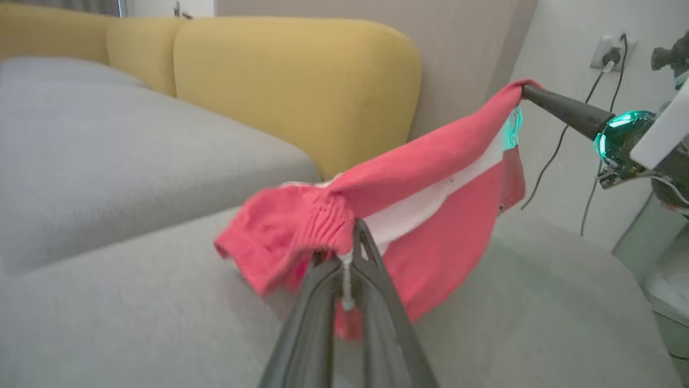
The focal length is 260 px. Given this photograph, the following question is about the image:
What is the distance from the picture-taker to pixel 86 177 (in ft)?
1.243

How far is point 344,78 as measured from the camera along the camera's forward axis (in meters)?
0.649

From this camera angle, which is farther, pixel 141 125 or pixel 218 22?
pixel 218 22

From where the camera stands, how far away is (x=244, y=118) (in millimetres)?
940

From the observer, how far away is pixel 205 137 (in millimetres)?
611

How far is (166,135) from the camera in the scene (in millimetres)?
566

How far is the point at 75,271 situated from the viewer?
202 mm

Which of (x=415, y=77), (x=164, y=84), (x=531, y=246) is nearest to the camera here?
(x=531, y=246)

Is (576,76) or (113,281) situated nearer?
(113,281)

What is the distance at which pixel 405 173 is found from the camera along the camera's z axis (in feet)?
0.500

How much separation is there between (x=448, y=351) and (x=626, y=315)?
9.91 inches

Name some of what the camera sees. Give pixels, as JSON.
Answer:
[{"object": "glowing turquoise ring", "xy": [619, 130]}]

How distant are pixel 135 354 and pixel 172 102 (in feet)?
3.326

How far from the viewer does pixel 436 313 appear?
0.702 ft

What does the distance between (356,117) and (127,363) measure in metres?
0.634

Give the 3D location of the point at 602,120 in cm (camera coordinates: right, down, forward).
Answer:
(22.6, -7.5, 21.9)

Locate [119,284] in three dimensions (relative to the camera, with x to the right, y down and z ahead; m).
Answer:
(-0.172, 0.060, 0.195)

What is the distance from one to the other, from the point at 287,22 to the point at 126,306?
33.70 inches
